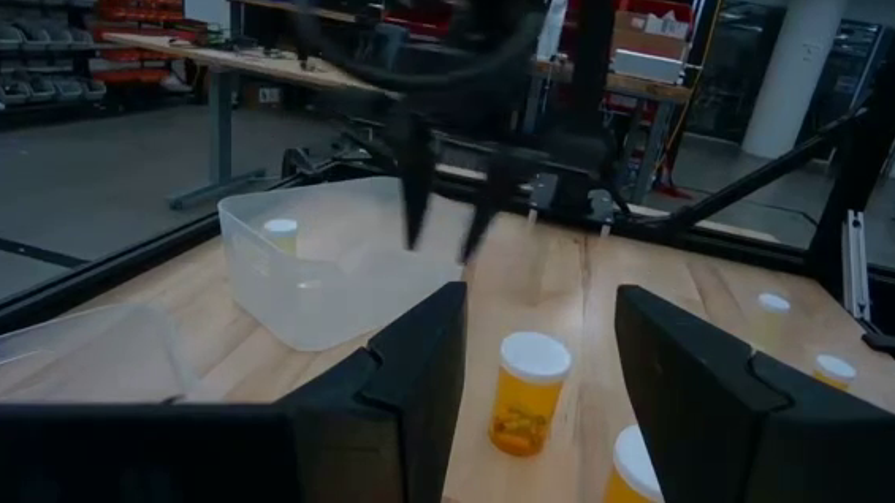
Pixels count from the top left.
<question>Should you shift left or right to be lined up with the round white cap at <835, 367>?</question>
<answer>right</answer>
<question>After a 45cm push forward along its pointing axis, is the end effector still shy of the round white cap at <835, 367>?</question>
<answer>no</answer>
<question>According to the camera on the gripper, do we move up or down to point at the round white cap at <835, 367>?</question>
<answer>down</answer>
